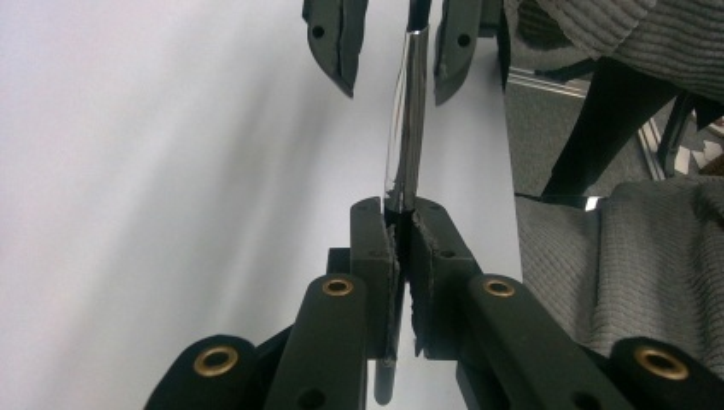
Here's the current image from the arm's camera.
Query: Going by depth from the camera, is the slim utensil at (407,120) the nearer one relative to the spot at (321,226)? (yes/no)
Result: Yes
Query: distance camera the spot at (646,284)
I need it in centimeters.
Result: 28.4 centimeters
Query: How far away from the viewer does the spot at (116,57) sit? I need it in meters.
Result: 0.277 meters
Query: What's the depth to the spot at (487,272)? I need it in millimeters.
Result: 220 millimeters
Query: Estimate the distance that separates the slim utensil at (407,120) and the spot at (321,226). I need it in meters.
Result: 0.142 meters
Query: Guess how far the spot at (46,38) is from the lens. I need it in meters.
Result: 0.277 meters
